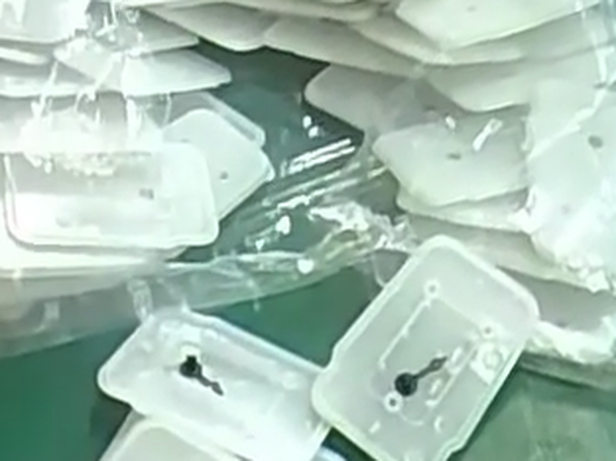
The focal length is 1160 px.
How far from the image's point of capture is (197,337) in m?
0.363

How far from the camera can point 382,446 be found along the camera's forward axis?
0.344 m

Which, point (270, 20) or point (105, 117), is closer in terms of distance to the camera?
point (105, 117)

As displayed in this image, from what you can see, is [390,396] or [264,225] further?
[264,225]

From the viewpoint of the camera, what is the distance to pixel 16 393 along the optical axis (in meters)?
0.358

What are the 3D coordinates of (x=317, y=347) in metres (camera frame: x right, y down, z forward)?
(0.003, 0.036, 0.364)

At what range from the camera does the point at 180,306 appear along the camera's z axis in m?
0.362

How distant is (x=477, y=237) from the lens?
14.29 inches

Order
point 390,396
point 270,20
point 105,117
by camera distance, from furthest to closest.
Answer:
point 270,20, point 105,117, point 390,396

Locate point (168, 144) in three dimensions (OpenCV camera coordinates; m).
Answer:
(-0.048, -0.029, 0.396)

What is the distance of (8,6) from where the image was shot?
39.1 centimetres

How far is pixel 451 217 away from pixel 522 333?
4.1cm

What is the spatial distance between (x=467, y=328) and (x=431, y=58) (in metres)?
0.098

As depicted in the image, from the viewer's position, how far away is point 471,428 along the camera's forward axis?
1.134ft

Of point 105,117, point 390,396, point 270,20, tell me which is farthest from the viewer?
point 270,20

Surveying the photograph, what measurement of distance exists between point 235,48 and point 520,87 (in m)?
0.115

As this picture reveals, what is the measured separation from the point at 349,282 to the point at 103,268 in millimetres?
78

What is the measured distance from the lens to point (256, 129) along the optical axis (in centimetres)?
42.0

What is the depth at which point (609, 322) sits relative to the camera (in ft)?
1.170

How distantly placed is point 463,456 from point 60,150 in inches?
6.13

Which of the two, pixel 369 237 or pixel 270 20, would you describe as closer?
pixel 369 237

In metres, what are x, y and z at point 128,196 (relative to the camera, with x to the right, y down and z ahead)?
(-0.059, -0.011, 0.381)

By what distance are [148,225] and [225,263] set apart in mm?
42
